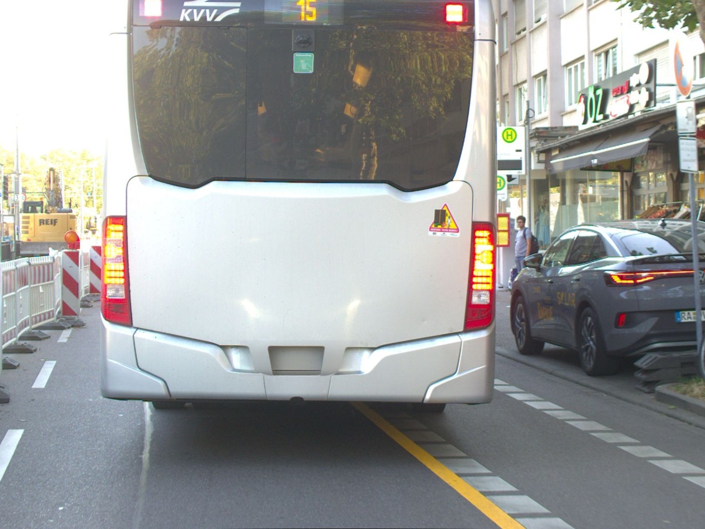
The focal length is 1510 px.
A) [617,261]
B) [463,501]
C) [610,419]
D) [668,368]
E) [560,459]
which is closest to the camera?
[463,501]

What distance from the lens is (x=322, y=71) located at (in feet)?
30.2

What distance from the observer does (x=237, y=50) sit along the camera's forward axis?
363 inches

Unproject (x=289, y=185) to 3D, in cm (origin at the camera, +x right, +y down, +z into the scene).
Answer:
(-39, -48, 923)

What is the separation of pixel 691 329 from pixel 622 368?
89cm

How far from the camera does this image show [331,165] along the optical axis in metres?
9.21

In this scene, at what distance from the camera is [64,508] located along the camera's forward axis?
8.38 metres

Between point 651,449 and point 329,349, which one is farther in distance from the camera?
point 651,449

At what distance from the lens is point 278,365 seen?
30.2 feet

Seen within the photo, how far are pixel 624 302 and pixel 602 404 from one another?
1601mm

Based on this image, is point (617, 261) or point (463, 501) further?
point (617, 261)

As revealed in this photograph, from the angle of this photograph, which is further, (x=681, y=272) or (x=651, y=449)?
(x=681, y=272)

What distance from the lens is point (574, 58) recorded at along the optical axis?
44006mm

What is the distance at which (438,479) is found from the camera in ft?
31.2

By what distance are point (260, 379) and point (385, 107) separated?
1822 mm

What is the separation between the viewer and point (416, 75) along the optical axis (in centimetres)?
920

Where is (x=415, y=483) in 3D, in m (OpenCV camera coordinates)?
(0.39, 1.34, 9.32)

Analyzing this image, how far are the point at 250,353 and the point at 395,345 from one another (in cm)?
89

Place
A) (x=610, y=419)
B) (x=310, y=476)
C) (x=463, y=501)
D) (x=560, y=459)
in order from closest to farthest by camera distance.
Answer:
(x=463, y=501) → (x=310, y=476) → (x=560, y=459) → (x=610, y=419)

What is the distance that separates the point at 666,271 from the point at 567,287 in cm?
213

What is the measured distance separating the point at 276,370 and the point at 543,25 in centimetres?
3899

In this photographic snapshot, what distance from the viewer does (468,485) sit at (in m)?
9.33

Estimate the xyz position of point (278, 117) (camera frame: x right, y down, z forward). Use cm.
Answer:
(-45, -89, 921)
